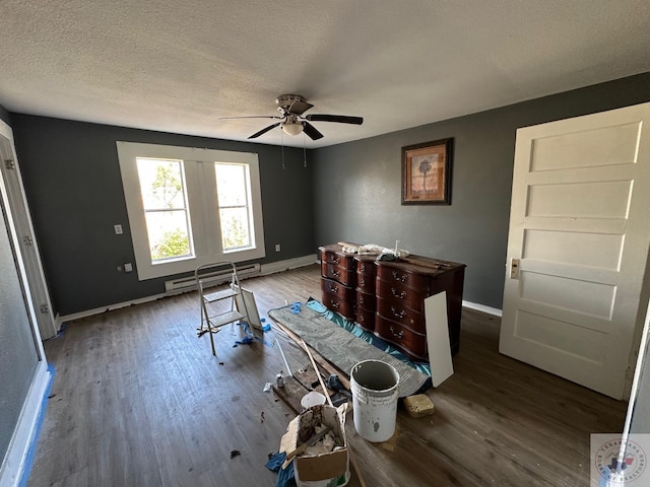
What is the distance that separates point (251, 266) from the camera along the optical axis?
16.6 feet

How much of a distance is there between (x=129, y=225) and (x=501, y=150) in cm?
488

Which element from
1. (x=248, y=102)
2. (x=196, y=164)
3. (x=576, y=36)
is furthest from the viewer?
(x=196, y=164)

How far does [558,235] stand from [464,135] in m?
1.76

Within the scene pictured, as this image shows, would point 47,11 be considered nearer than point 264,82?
Yes

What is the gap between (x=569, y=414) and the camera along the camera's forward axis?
1.83 meters

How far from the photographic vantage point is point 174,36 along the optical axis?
151 cm

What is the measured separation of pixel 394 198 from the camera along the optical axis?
4.22m

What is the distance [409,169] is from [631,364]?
297 cm

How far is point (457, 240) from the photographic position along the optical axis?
139 inches

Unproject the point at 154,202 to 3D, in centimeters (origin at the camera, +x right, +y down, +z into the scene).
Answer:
(-255, -62, 397)

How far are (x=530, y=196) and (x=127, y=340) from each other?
166 inches

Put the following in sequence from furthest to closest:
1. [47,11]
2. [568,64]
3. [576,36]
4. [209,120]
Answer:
[209,120]
[568,64]
[576,36]
[47,11]

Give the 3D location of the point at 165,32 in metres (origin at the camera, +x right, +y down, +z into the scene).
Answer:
(-0.90, -1.18, 1.48)

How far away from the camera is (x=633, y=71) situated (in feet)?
6.93

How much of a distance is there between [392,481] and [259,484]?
0.72 meters

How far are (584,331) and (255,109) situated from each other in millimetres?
3527

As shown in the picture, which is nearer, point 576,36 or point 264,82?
point 576,36

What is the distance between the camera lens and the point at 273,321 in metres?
3.31

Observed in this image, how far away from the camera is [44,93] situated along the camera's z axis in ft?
7.63

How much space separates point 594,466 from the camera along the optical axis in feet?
4.87

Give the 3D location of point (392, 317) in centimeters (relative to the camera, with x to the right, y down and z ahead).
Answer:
(67, 73, 262)
